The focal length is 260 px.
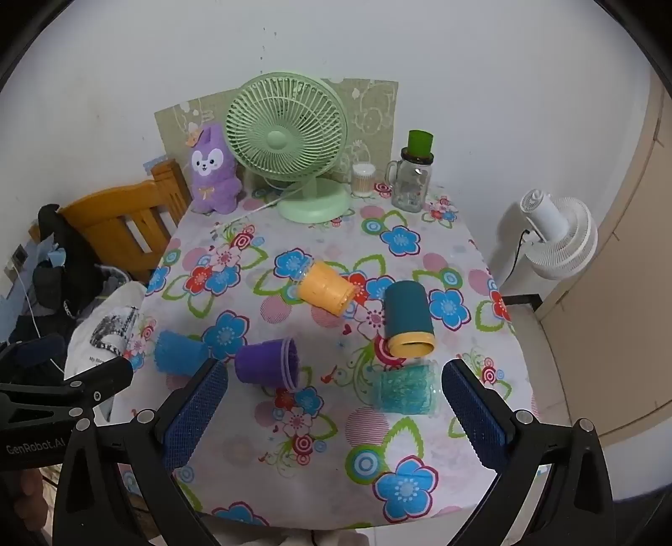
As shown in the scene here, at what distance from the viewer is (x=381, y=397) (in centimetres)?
28.1

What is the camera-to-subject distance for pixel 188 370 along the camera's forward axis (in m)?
0.311

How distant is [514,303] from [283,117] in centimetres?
147.5

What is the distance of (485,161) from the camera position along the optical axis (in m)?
0.585

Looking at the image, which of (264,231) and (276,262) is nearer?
(276,262)

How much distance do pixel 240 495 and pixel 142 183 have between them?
765 mm

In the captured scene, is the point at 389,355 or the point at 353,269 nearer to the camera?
the point at 389,355

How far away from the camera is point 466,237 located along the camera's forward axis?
519 mm

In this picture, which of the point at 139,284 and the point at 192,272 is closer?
the point at 192,272

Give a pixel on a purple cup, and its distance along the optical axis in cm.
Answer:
(267, 363), 29.6 cm

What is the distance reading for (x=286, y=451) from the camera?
0.928ft

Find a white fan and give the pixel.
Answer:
(559,231)

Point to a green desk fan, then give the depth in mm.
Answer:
(289, 143), 362 mm

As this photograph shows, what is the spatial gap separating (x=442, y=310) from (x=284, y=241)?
13.04 inches

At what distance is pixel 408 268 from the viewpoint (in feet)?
1.527

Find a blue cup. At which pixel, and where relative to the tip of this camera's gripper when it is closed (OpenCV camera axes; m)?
[179,353], offset (-0.218, 0.056, 0.178)

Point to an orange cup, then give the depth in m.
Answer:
(327,288), 0.373 m

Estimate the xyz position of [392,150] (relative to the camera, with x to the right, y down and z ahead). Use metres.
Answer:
(0.149, -0.348, 0.582)

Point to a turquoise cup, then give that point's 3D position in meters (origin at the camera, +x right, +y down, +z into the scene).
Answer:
[405,388], at (0.083, 0.116, 0.275)

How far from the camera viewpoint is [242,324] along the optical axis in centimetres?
40.0

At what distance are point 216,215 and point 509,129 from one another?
82.8cm

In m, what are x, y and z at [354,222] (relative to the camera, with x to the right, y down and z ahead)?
(0.044, -0.141, 0.546)

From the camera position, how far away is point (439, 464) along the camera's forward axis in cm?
26.2
